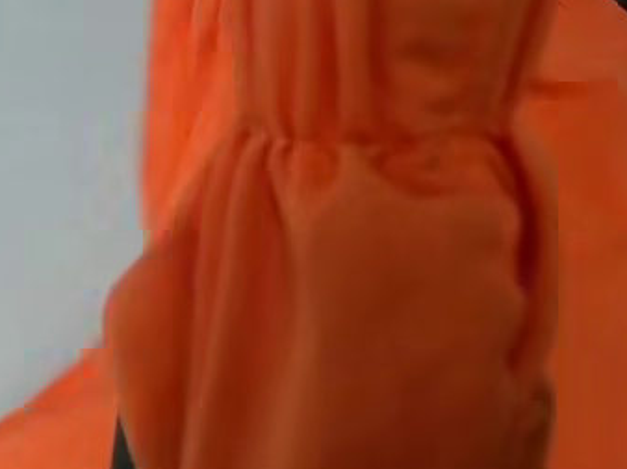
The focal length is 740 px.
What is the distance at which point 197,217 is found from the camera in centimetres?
8.5

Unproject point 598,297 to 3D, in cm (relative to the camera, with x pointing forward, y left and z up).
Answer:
(19.0, -6.8, -1.5)

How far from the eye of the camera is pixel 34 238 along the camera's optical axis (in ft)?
0.994

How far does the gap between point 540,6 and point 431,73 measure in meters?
0.017

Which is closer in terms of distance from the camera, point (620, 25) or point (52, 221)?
point (620, 25)

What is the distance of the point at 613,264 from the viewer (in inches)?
7.65

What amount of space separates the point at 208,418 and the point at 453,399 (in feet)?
0.082

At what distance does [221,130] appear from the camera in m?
0.090

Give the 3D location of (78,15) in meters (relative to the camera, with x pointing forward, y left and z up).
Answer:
(0.349, 0.117, 0.110)

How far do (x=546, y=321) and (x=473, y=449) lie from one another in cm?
1.8

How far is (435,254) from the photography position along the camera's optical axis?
7.6 cm

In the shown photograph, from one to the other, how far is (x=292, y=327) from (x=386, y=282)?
1.1 centimetres

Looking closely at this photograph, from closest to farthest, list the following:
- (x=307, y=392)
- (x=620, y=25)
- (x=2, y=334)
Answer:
(x=307, y=392) → (x=620, y=25) → (x=2, y=334)

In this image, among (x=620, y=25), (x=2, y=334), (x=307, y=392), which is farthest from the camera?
(x=2, y=334)

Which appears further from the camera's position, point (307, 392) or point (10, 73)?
point (10, 73)

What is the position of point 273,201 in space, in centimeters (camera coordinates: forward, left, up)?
(8.1, 0.5, 0.4)

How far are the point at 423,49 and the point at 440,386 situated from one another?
3.5 cm

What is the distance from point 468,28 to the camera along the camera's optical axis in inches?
3.11

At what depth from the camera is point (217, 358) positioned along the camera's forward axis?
0.078 meters

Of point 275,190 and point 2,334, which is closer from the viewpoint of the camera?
point 275,190

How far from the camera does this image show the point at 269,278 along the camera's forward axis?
79 mm

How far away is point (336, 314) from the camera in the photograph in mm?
75
